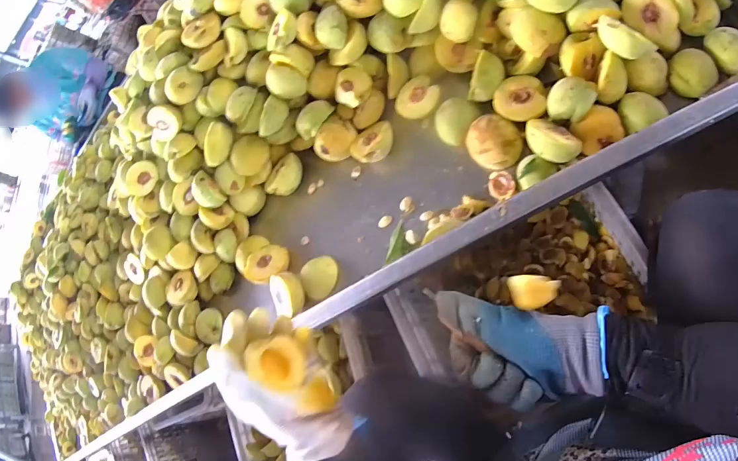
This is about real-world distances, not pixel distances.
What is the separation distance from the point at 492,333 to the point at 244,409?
21.9 cm

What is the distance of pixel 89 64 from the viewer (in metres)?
1.30

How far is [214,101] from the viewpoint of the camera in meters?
0.55

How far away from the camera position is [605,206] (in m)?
0.47

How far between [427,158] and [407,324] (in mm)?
248

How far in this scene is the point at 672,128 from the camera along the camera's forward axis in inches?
11.26

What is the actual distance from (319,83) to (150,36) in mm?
399

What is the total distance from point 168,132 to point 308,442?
50.0 centimetres

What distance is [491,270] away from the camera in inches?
24.36

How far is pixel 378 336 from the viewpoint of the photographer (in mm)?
714

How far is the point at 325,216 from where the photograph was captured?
546 millimetres

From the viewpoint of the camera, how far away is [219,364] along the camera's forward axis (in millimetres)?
331

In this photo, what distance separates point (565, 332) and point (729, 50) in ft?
1.19

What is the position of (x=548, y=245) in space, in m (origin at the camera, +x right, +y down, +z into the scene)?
(0.274, 0.019, 0.584)

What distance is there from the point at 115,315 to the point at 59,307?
0.758ft

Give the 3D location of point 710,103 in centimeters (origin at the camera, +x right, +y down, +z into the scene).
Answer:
(30.2, -13.2, 26.3)

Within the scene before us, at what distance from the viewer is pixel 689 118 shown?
27.8 centimetres

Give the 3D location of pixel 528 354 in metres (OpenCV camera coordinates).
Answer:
(0.118, 0.092, 0.278)
